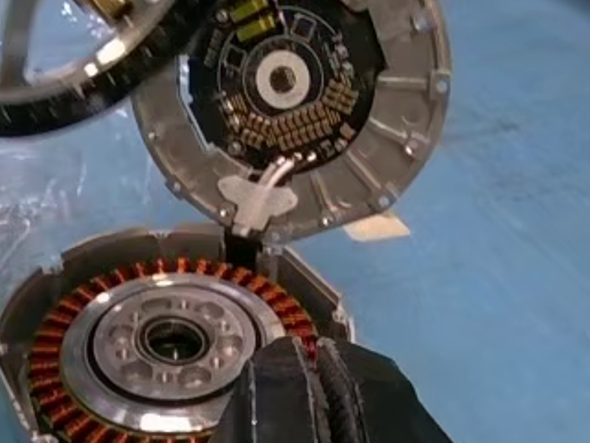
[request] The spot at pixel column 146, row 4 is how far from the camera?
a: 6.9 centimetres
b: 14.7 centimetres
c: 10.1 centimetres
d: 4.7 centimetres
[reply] b
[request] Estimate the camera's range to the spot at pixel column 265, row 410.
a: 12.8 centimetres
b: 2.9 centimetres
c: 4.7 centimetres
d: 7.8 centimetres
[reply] d
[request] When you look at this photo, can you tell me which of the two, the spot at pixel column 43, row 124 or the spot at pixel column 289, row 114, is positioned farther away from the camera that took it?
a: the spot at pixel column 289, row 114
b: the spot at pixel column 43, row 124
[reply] a
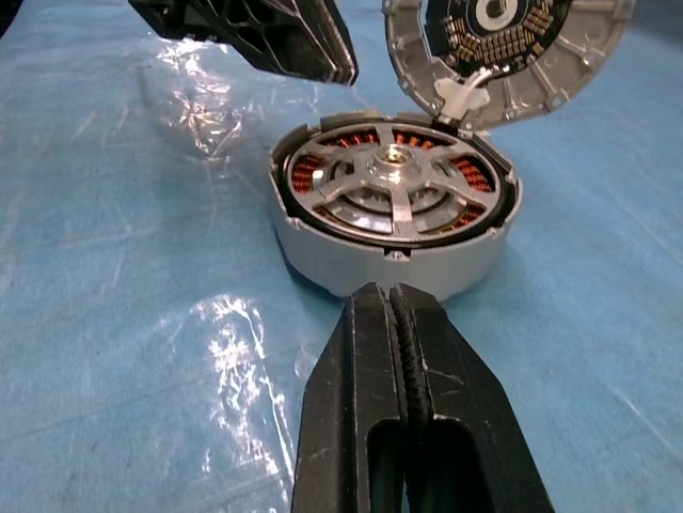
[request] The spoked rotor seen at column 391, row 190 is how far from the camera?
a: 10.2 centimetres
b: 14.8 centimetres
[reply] b
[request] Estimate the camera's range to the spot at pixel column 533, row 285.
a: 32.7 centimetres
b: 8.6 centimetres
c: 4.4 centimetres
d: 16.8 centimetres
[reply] d
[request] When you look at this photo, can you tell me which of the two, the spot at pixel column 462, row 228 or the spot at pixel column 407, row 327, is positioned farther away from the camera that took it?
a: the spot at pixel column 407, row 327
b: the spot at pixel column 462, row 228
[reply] b
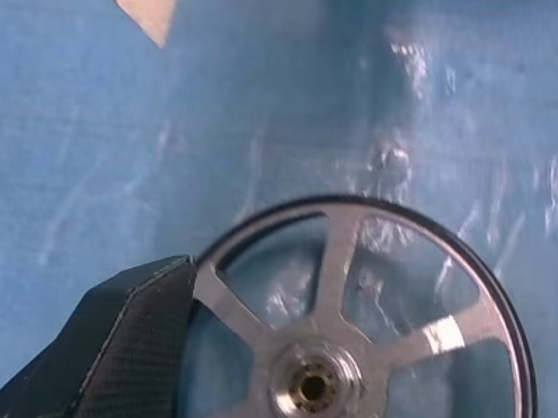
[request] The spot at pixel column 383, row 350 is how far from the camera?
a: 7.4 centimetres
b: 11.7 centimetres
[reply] b
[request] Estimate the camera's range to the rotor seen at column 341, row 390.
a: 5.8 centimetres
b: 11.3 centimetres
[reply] b
